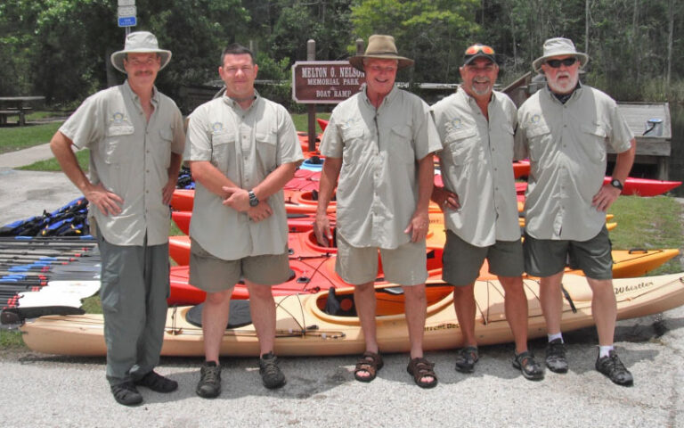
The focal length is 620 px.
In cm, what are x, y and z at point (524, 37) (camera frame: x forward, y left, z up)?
(3866, -1143, 1109)

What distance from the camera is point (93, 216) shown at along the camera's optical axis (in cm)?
337

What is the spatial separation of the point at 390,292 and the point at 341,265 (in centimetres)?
106

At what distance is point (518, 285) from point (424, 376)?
0.80 meters

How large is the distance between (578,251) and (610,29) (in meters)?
36.9

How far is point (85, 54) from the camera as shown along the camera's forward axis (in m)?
23.5

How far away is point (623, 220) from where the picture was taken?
8.34 m

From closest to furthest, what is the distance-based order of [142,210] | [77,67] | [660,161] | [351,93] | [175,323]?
[142,210] < [175,323] < [351,93] < [660,161] < [77,67]

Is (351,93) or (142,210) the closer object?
(142,210)

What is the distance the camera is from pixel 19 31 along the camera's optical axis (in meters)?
22.9

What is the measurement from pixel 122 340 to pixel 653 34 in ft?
132

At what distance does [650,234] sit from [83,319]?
6.64 m

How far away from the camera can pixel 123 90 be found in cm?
333

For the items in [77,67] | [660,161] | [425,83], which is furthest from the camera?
[425,83]

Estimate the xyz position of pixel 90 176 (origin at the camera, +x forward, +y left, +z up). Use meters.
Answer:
(3.41, 1.39, 0.21)

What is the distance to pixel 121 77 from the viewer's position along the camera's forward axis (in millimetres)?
21797

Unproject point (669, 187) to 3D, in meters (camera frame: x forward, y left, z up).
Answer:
(10.63, -5.65, 0.45)

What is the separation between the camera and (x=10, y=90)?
27203mm

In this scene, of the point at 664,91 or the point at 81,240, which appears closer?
the point at 81,240

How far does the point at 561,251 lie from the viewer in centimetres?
373

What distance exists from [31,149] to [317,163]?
8.28 meters

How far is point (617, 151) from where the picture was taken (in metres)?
3.62

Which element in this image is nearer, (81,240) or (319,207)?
(319,207)
